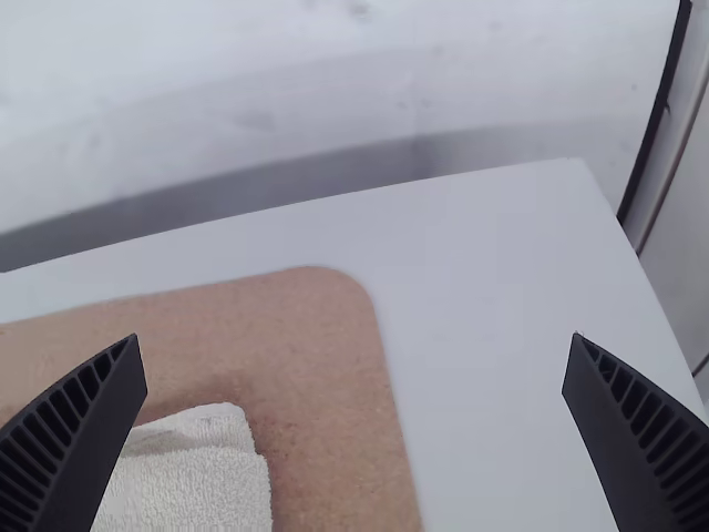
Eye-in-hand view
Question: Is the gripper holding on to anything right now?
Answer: No, its fingers are wide apart with nothing held between them.

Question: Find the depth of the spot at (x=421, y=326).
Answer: Approx. 0.358 meters

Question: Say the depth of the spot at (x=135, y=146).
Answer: Approx. 0.673 meters

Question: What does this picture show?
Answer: A gripper's two dark ridged fingers are seen above a white surface with a brown mat and a folded white cloth on it.

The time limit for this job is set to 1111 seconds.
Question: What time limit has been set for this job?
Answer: 1111 seconds

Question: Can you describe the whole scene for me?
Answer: A white tabletop fills much of the view, with a brown, round-cornered mat lying on it and a folded white cloth on the mat at the lower left. Behind the table is a pale, slightly blurry background, with a dark strip running down at the upper right. Two dark, ridged gripper fingers reach in from the lower left and right edges.

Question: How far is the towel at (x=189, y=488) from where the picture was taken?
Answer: Approx. 0.264 meters

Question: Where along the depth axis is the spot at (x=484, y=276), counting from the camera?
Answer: Approx. 0.375 meters

